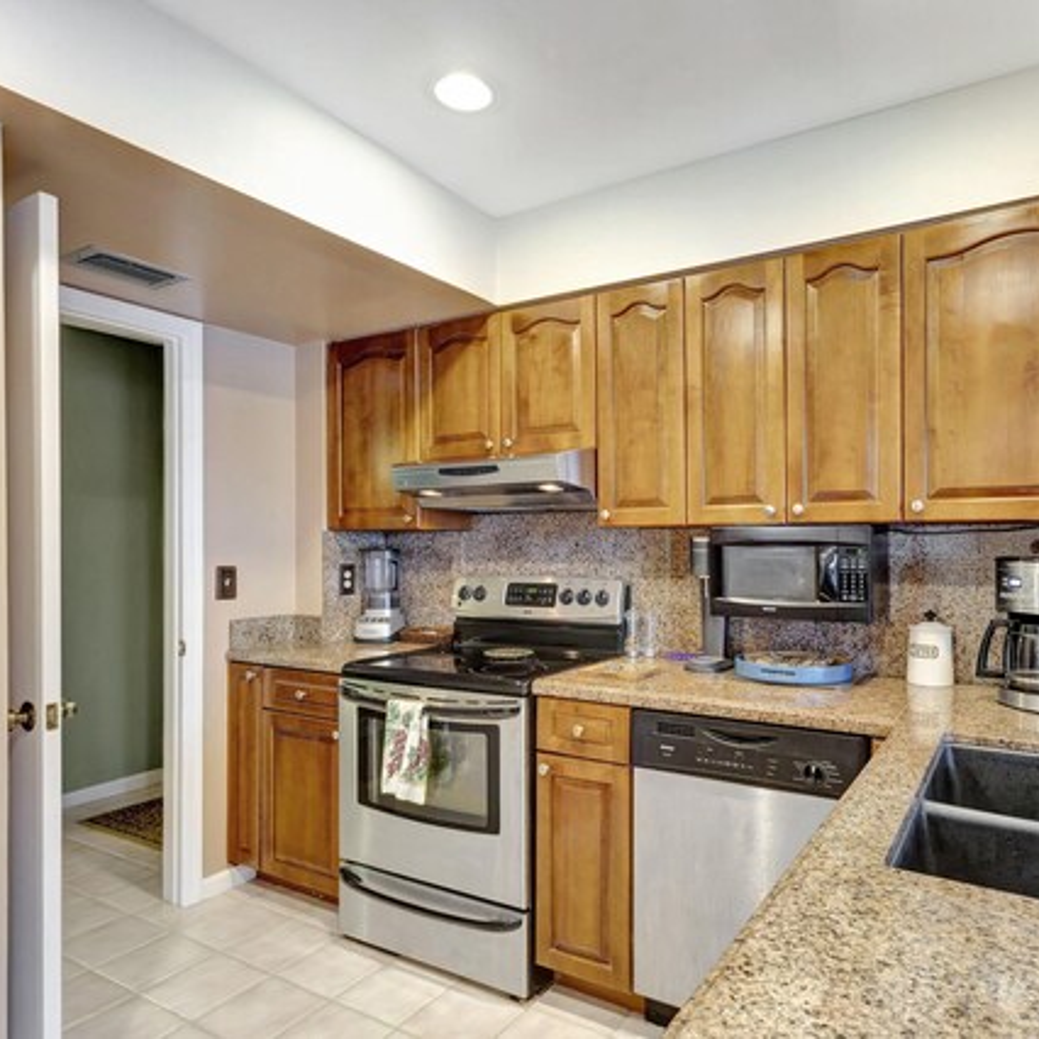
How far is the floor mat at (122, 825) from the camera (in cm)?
361.5
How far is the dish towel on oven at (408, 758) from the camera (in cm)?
235.0
